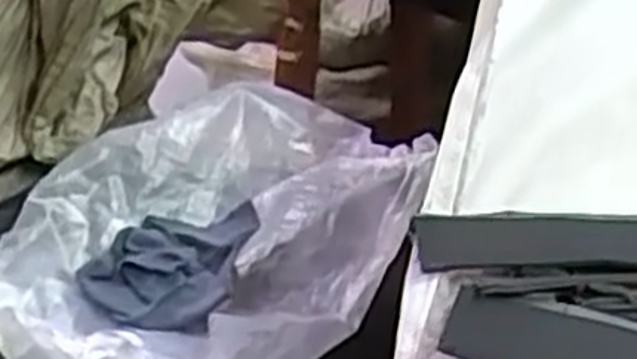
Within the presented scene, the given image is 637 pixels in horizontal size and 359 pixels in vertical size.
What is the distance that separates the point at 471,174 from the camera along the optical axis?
2.034 feet

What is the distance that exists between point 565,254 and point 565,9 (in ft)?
0.63

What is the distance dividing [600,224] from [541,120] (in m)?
0.07

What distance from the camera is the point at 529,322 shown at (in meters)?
0.51

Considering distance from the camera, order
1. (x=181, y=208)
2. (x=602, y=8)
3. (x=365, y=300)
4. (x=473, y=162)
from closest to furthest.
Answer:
(x=473, y=162)
(x=602, y=8)
(x=365, y=300)
(x=181, y=208)

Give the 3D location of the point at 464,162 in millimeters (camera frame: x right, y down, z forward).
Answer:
(81, -9, 623)

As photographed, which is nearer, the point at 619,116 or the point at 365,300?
the point at 619,116

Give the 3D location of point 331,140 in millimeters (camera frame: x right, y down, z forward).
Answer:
(13, -39, 1122)

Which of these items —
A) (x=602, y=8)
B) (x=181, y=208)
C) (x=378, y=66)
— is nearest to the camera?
(x=602, y=8)

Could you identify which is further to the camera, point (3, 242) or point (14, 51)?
point (14, 51)

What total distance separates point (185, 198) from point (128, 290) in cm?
12.6

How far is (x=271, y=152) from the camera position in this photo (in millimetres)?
1137

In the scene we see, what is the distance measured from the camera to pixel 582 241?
0.57 m

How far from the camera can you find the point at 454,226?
0.60 m

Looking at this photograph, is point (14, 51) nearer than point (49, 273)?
No

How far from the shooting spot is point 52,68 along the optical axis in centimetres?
120.1

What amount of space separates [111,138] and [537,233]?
2.012 ft

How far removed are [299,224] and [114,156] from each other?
8.53 inches

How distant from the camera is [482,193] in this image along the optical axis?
0.62 metres

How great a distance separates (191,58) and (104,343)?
5.276ft

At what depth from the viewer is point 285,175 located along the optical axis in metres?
1.08

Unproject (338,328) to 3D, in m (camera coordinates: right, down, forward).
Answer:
(0.017, 0.128, 0.961)

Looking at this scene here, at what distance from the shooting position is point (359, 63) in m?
2.05
